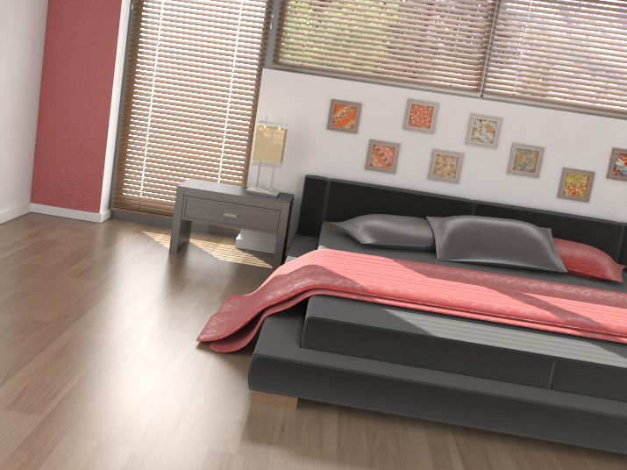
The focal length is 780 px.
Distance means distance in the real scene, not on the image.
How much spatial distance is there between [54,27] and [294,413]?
349 cm

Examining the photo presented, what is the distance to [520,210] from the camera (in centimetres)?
491

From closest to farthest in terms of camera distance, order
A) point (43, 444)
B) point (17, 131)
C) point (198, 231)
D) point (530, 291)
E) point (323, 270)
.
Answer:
1. point (43, 444)
2. point (323, 270)
3. point (530, 291)
4. point (17, 131)
5. point (198, 231)

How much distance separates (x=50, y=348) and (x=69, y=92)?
2.66 m

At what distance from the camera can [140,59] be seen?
5.27 metres

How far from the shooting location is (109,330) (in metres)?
3.31

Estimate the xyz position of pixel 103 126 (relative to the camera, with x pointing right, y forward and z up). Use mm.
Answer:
(-1425, 5203, 736)

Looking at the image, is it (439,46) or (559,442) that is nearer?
(559,442)

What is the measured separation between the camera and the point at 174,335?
3374mm

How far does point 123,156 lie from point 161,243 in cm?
82

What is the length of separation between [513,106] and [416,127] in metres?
0.62

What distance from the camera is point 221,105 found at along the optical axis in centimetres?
532

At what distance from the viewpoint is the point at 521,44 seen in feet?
17.1

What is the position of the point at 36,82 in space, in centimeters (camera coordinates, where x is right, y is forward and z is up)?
(-186, 509, 102)

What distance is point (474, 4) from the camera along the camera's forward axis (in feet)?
17.0

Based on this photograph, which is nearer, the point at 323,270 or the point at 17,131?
the point at 323,270

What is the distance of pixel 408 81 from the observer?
206 inches

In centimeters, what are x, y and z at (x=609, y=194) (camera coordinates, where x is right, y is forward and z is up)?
(188, 505, 26)

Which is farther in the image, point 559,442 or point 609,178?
point 609,178

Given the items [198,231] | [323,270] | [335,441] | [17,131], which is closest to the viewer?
[335,441]

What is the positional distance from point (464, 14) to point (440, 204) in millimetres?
1330

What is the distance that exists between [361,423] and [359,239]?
63.9 inches

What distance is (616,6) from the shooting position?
5.16 metres
